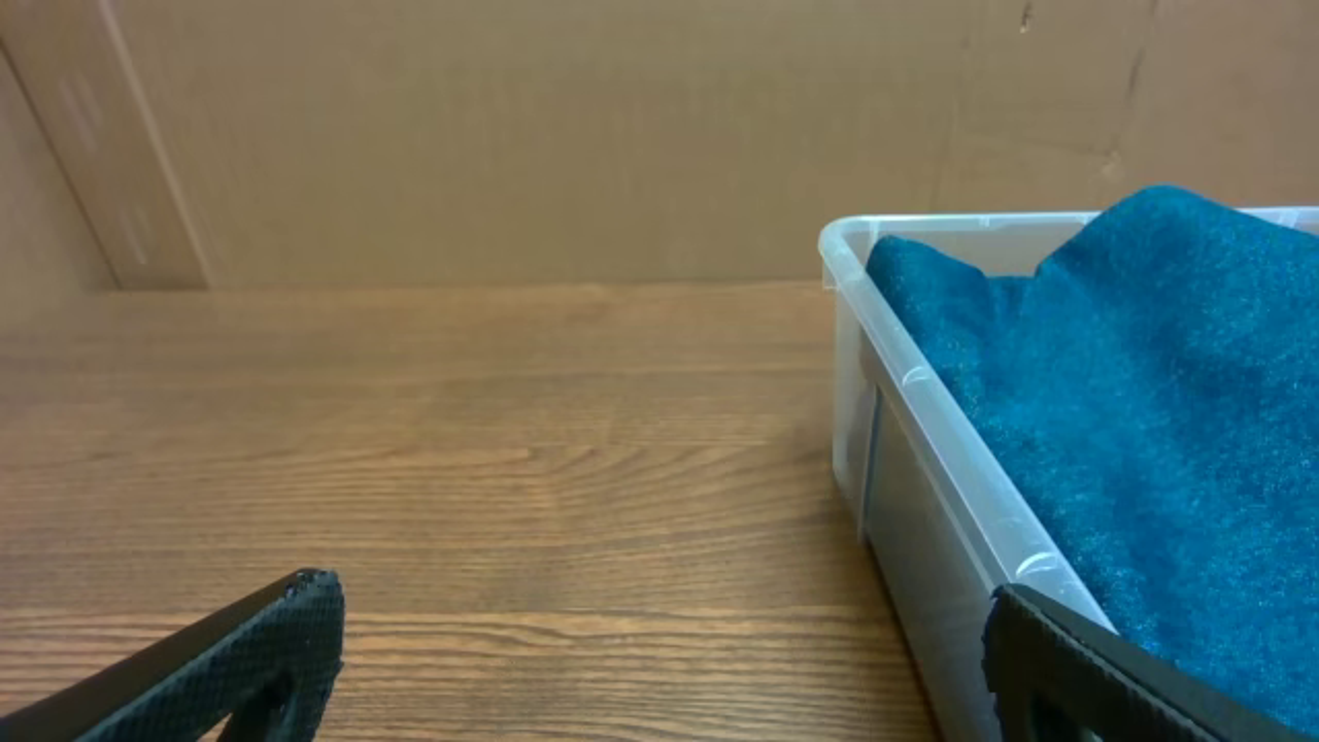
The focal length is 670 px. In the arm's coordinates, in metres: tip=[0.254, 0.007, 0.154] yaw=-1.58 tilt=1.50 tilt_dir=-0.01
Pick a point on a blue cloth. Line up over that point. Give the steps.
Blue cloth: pixel (1124, 392)
Going straight down, the gripper lands: below the image
Offset right in the image ≈ 0.166 m
Offset up in the image ≈ 0.136 m
Image right, in the arm's axes = (cos(yaw), sin(yaw)) = (cos(-1.58), sin(-1.58)) = (-0.009, -1.000)
Image up, in the arm's axes = (-sin(yaw), cos(yaw)) = (1.000, -0.009)
Move = offset right × image right + offset up × image up = 0.166 × (-0.009, -1.000) + 0.136 × (1.000, -0.009) = (0.135, -0.167) m
New position = tip + move = (0.254, 0.007) + (0.135, -0.167) = (0.389, -0.160) m
Length of the move = √(0.135² + (-0.167)²) = 0.215 m
Lined up before moving (within 0.02 m)? 0.215 ≥ 0.02, so no
